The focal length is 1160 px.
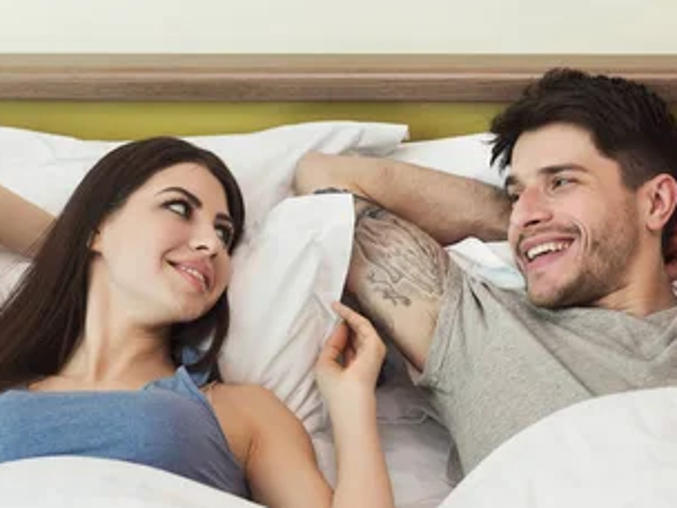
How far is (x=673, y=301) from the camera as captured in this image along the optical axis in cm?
160

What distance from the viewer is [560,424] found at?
4.01 ft

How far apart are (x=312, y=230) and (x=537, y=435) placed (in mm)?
502

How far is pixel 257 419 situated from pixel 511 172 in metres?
0.50

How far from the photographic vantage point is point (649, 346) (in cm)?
146

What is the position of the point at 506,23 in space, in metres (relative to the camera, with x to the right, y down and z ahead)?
(0.27, -0.36, 1.84)

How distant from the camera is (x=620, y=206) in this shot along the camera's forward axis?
61.7 inches

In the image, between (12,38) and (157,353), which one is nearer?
(157,353)

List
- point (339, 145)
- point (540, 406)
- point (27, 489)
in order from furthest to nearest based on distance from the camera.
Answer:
point (339, 145)
point (540, 406)
point (27, 489)

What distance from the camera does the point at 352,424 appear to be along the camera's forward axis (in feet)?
4.71

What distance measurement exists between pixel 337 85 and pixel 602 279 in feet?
1.65

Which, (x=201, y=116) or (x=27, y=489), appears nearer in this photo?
(x=27, y=489)

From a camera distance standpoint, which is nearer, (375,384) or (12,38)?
(375,384)

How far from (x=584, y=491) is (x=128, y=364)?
642mm

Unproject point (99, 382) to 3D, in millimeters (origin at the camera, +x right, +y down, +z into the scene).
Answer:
(-307, 164, 1488)

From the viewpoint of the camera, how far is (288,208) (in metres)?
1.63

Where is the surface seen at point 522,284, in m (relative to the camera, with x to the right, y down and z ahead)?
(0.26, 0.04, 1.62)

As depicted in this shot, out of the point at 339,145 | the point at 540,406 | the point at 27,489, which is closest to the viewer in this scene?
the point at 27,489

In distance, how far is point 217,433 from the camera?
1.39m

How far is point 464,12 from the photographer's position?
184 cm

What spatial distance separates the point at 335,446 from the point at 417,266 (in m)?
0.28

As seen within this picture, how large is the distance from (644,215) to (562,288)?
173mm

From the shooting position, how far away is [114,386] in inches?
58.2
